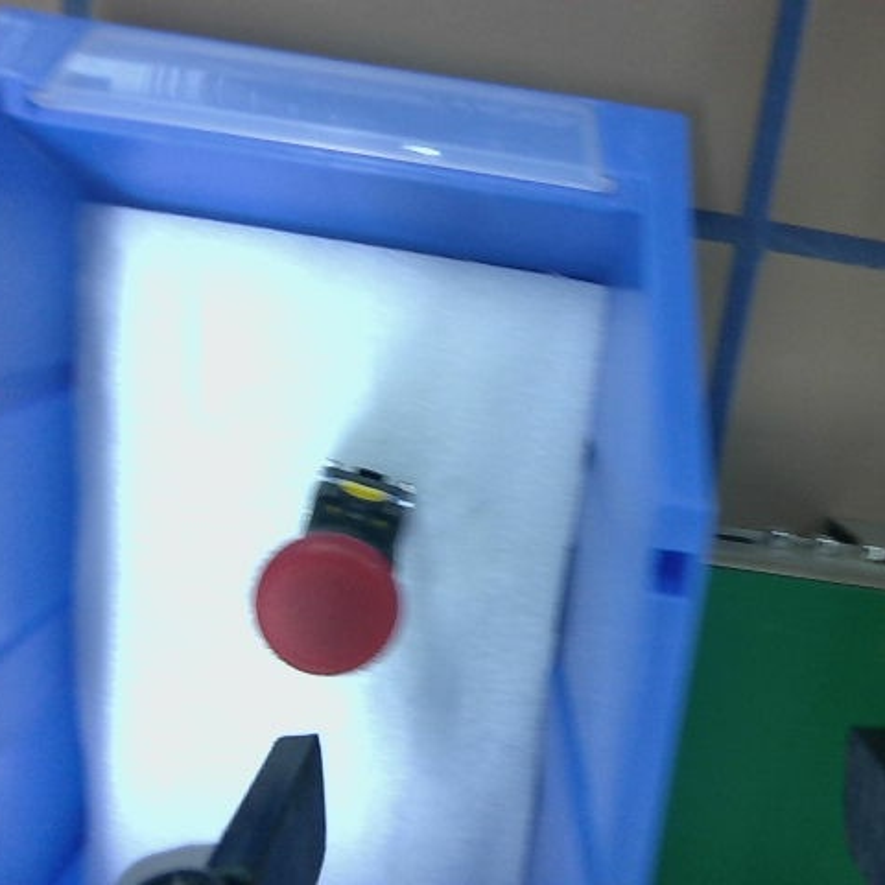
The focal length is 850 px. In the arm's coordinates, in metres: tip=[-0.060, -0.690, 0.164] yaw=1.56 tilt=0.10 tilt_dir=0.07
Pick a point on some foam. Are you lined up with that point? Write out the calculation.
Foam: at (249, 354)
Spot straight below the gripper: (545, 545)
Error right in the image ≈ -0.091 m
Error up in the image ≈ 0.063 m
Image right, in the arm's axes = (cos(yaw), sin(yaw)) = (cos(1.56), sin(1.56)) = (0.011, 1.000)
Image up, in the arm's axes = (-sin(yaw), cos(yaw)) = (-1.000, 0.011)
Move = error right × image right + error up × image up = -0.091 × (0.011, 1.000) + 0.063 × (-1.000, 0.011) = (-0.064, -0.090) m
Goal = tip + move = (-0.060, -0.690) + (-0.064, -0.090) = (-0.124, -0.780) m
Length of the move = √((-0.064)² + (-0.090)²) = 0.110 m
Lined up (within 0.02 m)? 0.110 ≥ 0.02, so no
